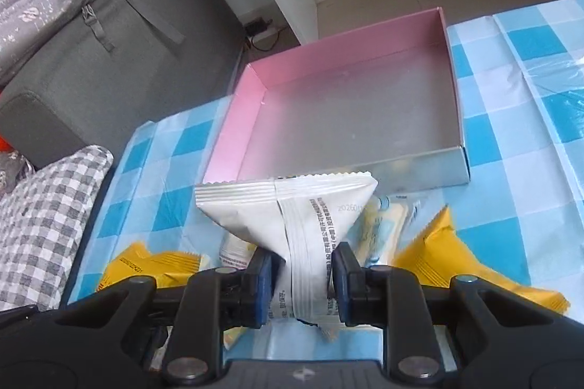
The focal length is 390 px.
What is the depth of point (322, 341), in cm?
27.8
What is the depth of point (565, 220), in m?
0.239
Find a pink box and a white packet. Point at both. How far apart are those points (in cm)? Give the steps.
Pink box: pixel (371, 99), depth ≈ 41.1 cm
White packet: pixel (298, 218), depth ≈ 12.3 cm
Offset in the image plane ≈ 11.3 cm
Depth offset = 41.1 - 12.3 = 28.8 cm
Distance = √(offset in the image plane² + depth offset²) = √(11.3² + 28.8²) = 30.9 cm
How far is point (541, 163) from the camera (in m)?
0.276
